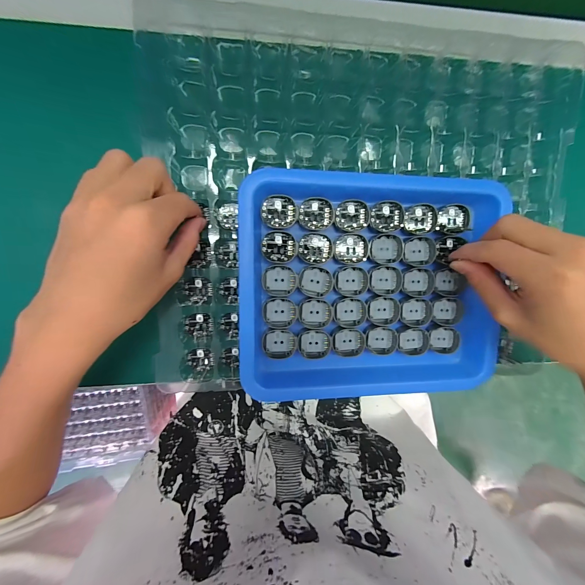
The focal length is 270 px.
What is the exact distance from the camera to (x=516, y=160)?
0.882ft

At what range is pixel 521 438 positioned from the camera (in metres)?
1.169

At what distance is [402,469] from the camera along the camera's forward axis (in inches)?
10.86

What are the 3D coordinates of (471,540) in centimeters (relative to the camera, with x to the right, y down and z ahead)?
(13.8, 19.2, 21.1)

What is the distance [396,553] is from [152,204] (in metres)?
0.308

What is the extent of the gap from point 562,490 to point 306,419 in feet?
0.873

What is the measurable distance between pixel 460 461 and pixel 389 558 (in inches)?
58.36

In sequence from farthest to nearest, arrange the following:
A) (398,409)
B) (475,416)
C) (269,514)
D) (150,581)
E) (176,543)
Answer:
(475,416), (398,409), (269,514), (176,543), (150,581)

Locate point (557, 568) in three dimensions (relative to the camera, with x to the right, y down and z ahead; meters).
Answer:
(0.207, 0.216, 0.214)

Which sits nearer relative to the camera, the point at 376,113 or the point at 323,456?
the point at 376,113

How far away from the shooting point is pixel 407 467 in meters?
0.279

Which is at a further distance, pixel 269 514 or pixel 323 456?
pixel 323 456

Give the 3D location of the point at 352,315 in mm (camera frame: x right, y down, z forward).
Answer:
(52, 19, 235)

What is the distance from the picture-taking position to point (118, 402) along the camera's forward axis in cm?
59.2

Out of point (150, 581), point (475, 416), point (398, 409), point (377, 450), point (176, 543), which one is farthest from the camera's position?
point (475, 416)

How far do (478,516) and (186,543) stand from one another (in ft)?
0.769

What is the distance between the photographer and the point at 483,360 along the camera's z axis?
0.791ft

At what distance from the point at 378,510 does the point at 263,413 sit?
14.8 cm

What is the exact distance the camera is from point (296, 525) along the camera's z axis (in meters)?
0.222

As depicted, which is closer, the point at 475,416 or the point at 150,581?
the point at 150,581

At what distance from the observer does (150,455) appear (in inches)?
9.69

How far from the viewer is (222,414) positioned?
0.999ft

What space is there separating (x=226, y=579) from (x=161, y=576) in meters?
0.042
